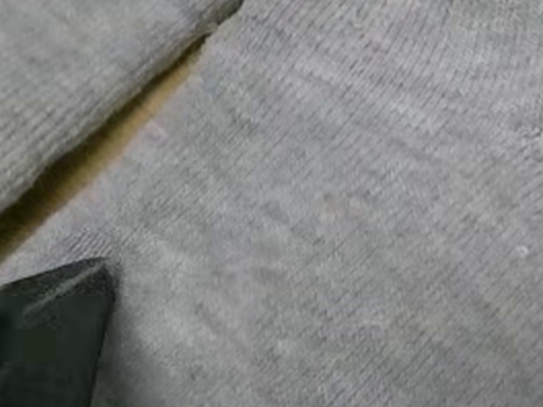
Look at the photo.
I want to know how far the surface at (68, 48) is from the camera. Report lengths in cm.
about 11.4 centimeters
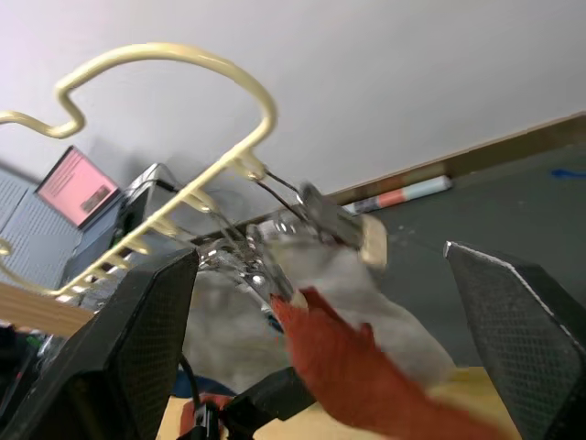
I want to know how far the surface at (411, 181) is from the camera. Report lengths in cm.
about 120.1 centimeters
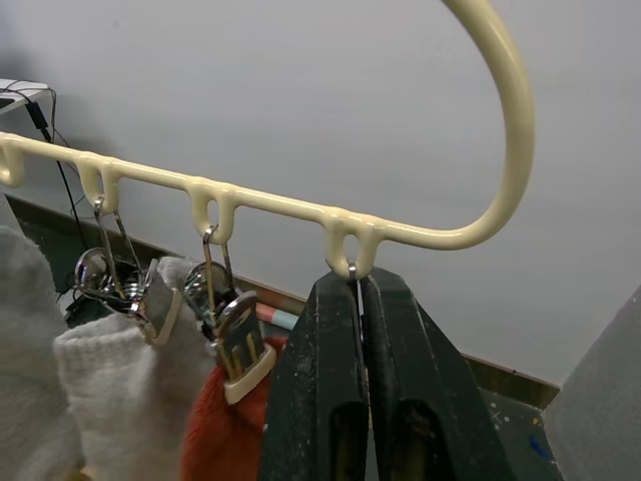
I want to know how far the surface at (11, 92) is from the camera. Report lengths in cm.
about 89.1 centimeters
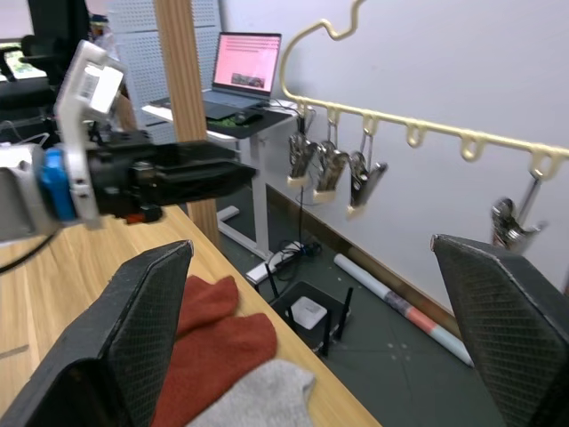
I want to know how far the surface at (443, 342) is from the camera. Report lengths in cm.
about 110.9 centimeters
